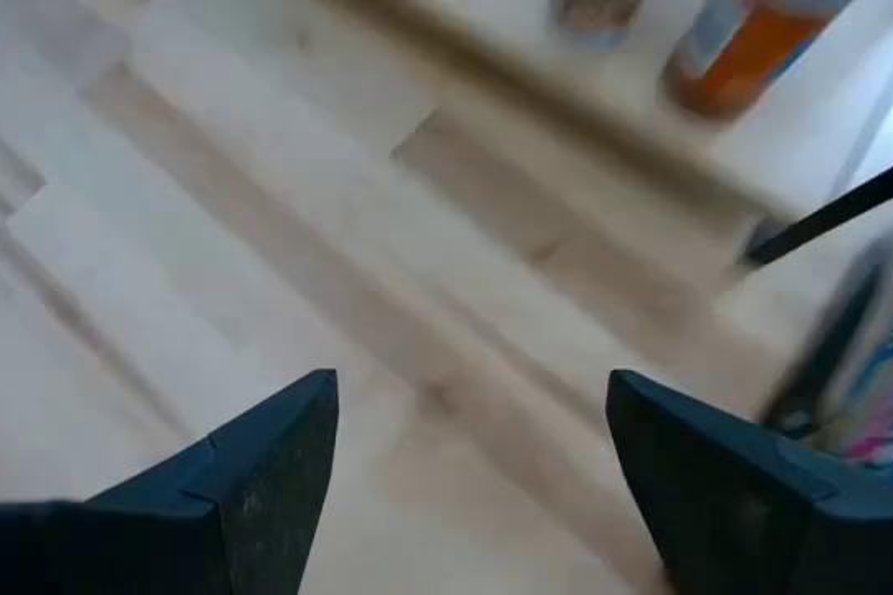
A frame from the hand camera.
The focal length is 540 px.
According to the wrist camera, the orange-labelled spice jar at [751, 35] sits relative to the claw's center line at 3.1 in up.
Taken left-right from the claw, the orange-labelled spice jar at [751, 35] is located 4.4 in right.
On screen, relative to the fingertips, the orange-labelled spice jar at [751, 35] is higher.
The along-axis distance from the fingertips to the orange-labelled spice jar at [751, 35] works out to 5.0 in.
